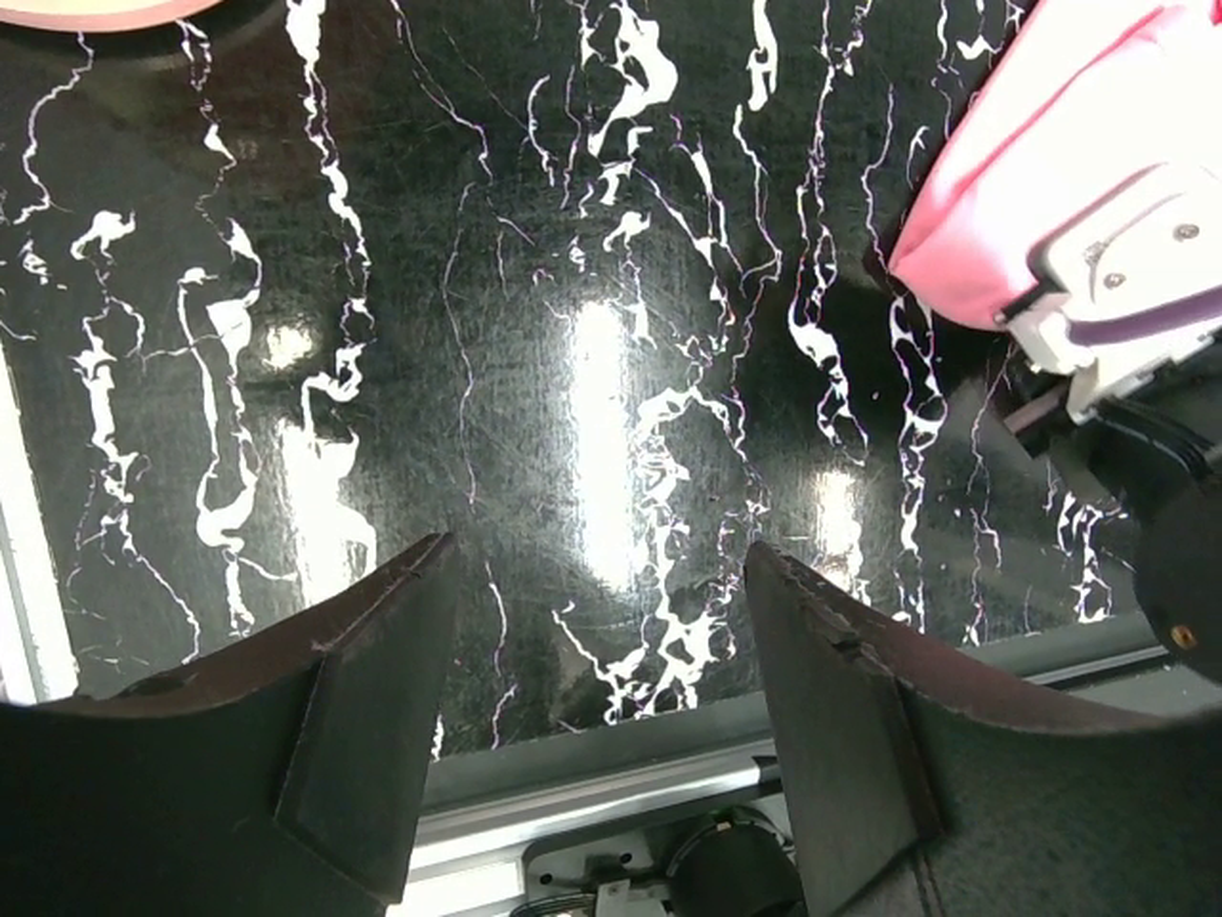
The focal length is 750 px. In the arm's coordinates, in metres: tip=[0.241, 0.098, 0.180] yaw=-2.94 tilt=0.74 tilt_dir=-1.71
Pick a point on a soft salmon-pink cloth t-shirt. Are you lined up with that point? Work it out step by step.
Soft salmon-pink cloth t-shirt: pixel (1100, 94)
Spot straight below the gripper: (488, 442)
Error right in the image ≈ 0.284 m
Error up in the image ≈ 0.158 m
Image right, in the arm's axes = (cos(yaw), sin(yaw)) = (cos(-2.94), sin(-2.94)) = (-0.980, -0.200)
Image up, in the arm's axes = (-sin(yaw), cos(yaw)) = (0.200, -0.980)
Move = error right × image right + error up × image up = 0.284 × (-0.980, -0.200) + 0.158 × (0.200, -0.980) = (-0.247, -0.212) m
New position = tip + move = (0.241, 0.098) + (-0.247, -0.212) = (-0.006, -0.114) m
Length of the move = √((-0.247)² + (-0.212)²) = 0.326 m
Lined up (within 0.02 m)? 0.326 ≥ 0.02, so no
